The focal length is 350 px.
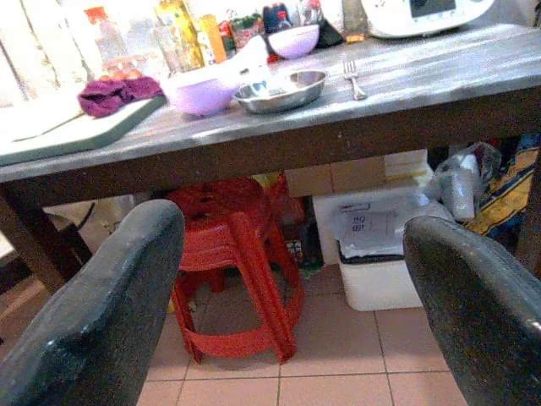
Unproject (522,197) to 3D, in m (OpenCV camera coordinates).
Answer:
(0.591, -0.003, 0.818)

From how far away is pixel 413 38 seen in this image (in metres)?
0.79

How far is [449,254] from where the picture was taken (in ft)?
0.26

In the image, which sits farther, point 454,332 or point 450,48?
point 450,48

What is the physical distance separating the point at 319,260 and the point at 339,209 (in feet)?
0.84

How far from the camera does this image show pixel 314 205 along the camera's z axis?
1087 mm

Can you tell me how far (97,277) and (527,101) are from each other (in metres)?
0.56

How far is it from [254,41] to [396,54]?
0.42 m

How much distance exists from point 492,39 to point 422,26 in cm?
16.9

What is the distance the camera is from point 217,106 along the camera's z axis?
0.59m

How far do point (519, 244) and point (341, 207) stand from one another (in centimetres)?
48.7

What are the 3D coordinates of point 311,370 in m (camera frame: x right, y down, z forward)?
(0.099, 0.464, 0.926)

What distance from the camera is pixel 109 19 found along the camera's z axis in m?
1.06

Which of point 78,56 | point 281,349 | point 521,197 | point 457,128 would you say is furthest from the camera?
point 78,56

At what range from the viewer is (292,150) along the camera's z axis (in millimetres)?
535

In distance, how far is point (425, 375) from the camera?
0.85 metres

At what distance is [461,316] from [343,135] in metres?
0.46

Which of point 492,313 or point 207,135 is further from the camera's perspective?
point 207,135

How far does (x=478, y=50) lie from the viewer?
582mm

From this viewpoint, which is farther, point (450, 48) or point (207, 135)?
point (450, 48)

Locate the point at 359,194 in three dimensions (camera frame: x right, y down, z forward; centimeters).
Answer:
(25.7, -1.2, 104.4)

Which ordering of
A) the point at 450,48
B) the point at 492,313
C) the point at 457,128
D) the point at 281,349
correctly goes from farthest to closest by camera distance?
the point at 281,349 → the point at 450,48 → the point at 457,128 → the point at 492,313

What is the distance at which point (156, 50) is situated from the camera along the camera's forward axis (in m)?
0.99
